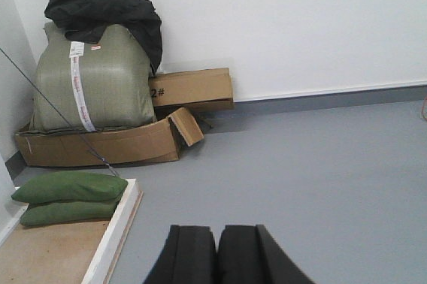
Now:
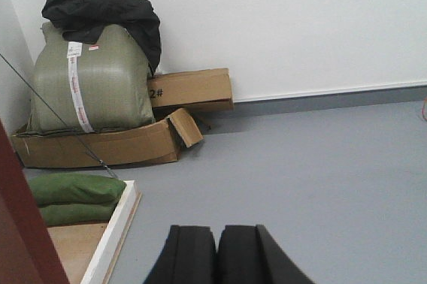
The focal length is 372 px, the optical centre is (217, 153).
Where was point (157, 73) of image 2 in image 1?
[158, 72]
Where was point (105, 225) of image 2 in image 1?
[107, 222]
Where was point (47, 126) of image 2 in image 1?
[50, 125]
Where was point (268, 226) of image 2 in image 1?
[268, 226]
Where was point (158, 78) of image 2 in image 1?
[160, 78]
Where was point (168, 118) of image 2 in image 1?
[169, 117]
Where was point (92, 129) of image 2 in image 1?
[94, 128]
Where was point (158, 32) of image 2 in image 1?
[159, 32]
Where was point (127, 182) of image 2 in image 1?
[129, 181]
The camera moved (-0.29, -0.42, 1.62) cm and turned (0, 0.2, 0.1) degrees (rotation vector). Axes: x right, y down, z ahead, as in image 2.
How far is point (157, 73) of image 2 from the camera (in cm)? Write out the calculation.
Match in image 1: (158, 72)
Lens distortion: small
Without the rotation = (158, 72) rotated by (0, -0.2, -0.1) degrees = (157, 72)
Shift in y = 72 - 73 = -1 px, too small to triangulate
Estimated depth: about 239.6 cm
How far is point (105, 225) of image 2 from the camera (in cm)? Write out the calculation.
Match in image 1: (107, 222)
Lens distortion: small
Without the rotation = (107, 222) rotated by (0, -0.2, -0.1) degrees = (106, 222)
Shift in y = 222 - 225 = -3 px, too small to triangulate
Estimated depth: about 161.3 cm
